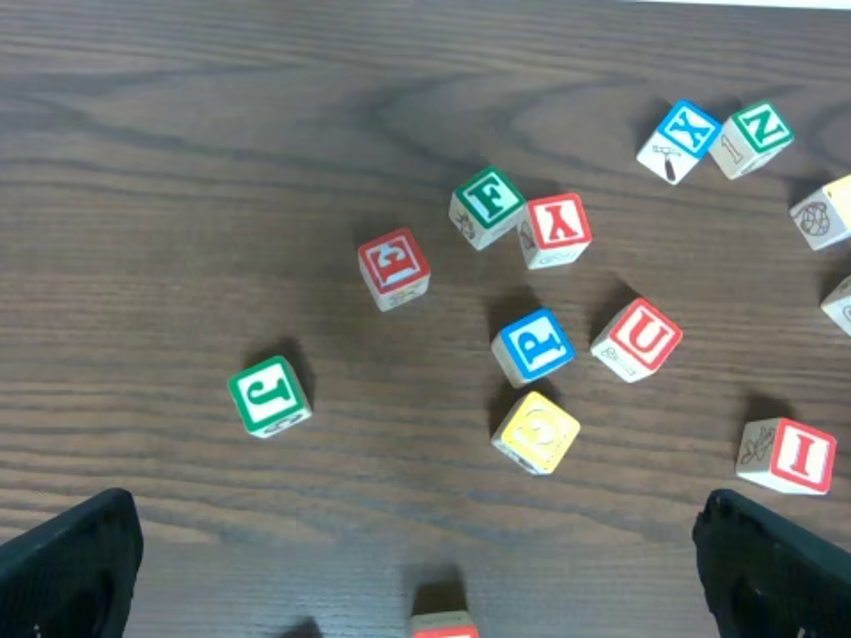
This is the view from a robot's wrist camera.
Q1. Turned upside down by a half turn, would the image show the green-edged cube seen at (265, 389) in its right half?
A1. yes

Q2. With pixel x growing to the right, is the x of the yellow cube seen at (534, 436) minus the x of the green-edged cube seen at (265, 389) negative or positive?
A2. positive

